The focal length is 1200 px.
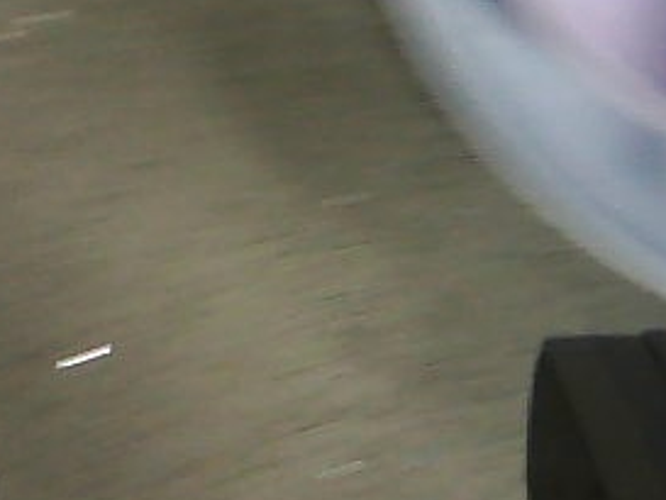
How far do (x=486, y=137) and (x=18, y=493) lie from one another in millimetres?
141

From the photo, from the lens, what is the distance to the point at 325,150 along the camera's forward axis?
0.944ft

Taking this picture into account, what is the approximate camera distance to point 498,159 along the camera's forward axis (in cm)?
27.7

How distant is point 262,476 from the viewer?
288 millimetres

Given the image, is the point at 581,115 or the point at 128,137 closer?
the point at 581,115

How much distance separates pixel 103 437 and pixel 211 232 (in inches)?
2.18

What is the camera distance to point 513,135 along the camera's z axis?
26.6 cm

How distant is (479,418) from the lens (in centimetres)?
28.2

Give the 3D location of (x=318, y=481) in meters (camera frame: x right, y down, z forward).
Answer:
(-0.004, 0.053, 0.286)

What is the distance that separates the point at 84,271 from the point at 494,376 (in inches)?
3.98

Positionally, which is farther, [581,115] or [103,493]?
[103,493]

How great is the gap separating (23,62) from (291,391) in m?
0.11

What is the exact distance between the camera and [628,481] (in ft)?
0.32

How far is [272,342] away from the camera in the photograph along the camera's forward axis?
288mm

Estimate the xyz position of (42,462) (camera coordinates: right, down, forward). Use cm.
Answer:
(-7.0, 5.1, 29.5)

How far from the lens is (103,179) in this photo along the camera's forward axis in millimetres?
295

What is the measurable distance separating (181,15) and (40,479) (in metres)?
0.12

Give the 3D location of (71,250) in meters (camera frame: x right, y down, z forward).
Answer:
(-0.065, 0.000, 0.296)

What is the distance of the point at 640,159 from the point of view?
27.0 centimetres
